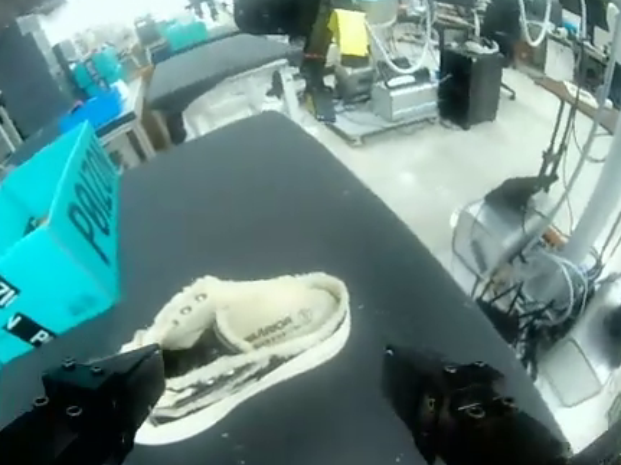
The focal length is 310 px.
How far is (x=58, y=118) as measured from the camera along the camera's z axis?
1013mm

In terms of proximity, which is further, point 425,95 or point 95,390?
point 425,95

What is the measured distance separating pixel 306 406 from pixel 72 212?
356mm

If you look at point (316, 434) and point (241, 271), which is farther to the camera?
point (241, 271)

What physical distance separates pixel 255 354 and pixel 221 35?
8.710 feet

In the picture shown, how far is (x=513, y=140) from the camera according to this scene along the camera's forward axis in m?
1.787

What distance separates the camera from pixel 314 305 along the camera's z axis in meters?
0.278

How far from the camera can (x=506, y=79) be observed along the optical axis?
8.289 feet

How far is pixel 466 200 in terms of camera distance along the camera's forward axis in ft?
4.679

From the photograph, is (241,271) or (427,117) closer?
(241,271)

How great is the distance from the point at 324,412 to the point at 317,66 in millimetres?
339

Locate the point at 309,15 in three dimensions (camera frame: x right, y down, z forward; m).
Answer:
(0.006, -0.213, 0.244)

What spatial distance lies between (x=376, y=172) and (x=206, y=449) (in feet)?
5.271

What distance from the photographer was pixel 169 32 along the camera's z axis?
2067 mm

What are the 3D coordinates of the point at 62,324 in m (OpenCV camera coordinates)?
(-0.337, 0.126, 0.302)

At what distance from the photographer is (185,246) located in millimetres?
400

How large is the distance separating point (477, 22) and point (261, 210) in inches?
106.95

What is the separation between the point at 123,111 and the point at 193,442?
4.389 feet

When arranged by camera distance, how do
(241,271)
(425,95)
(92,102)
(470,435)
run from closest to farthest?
1. (470,435)
2. (241,271)
3. (92,102)
4. (425,95)

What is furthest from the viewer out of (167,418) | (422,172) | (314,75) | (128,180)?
(422,172)

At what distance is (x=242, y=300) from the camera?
0.253 metres

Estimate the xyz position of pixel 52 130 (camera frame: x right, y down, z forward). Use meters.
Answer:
(-1.144, -0.490, 0.953)

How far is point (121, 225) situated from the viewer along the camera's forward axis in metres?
0.458
